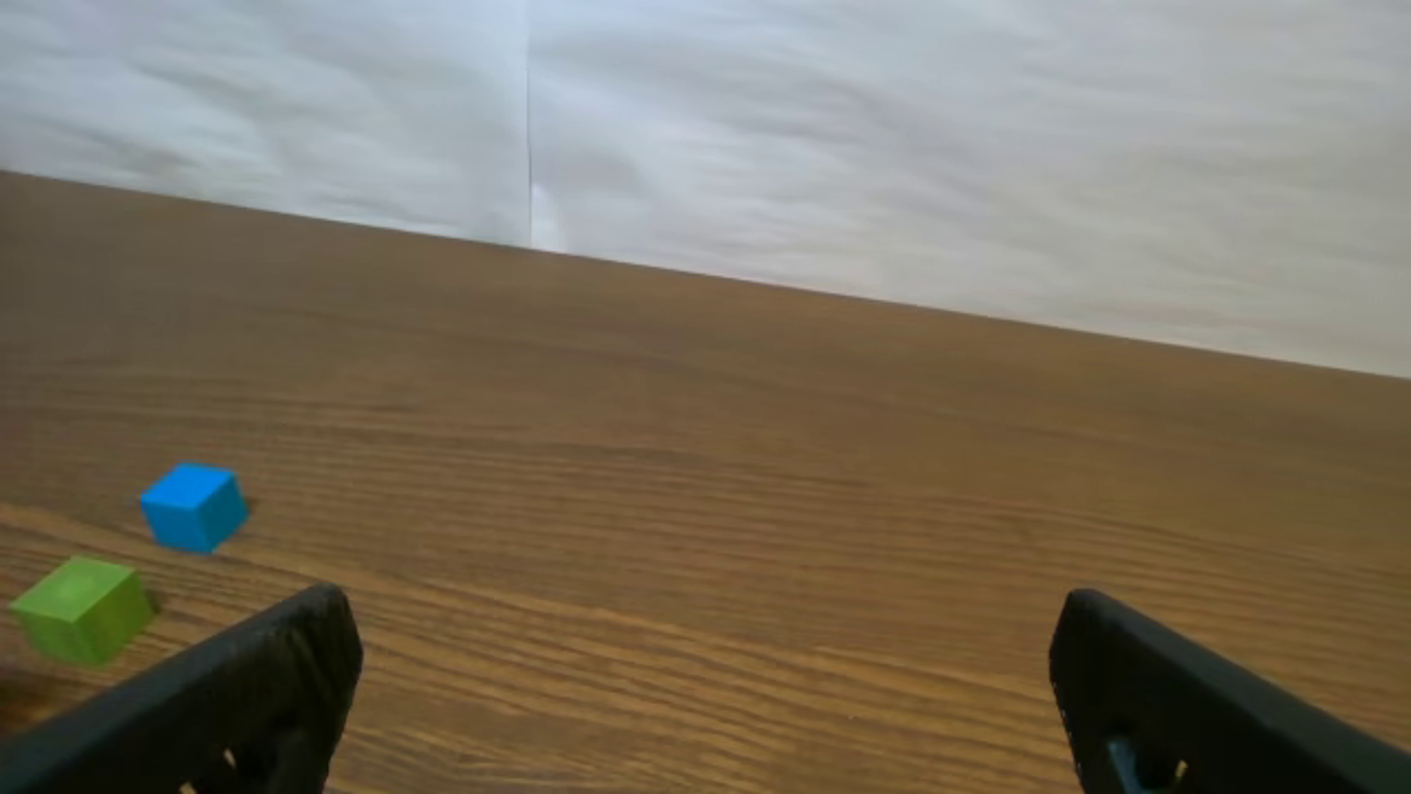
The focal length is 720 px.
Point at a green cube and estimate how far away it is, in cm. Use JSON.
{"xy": [82, 612], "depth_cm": 25.7}
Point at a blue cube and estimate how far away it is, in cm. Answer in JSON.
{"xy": [192, 506], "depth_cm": 31.0}
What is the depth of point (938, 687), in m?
0.299
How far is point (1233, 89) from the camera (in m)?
0.502
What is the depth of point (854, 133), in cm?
55.7
